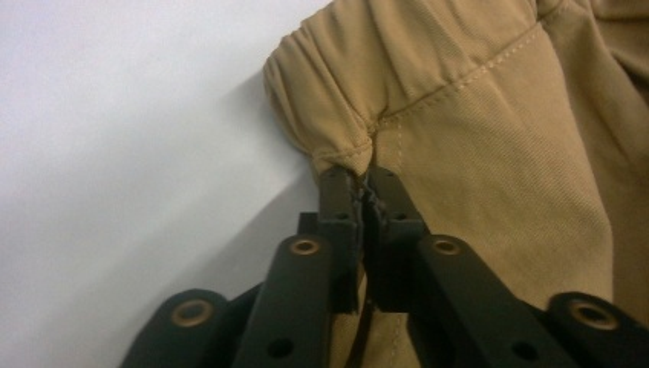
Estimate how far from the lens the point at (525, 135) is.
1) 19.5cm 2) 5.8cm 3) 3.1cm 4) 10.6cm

4)

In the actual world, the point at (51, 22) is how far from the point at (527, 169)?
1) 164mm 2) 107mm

1)

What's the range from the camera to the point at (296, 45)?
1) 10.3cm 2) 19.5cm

1)

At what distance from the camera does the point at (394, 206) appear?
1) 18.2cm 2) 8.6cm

2)

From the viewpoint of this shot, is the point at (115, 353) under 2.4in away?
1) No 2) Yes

1)

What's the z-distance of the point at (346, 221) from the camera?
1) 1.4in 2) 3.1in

2)

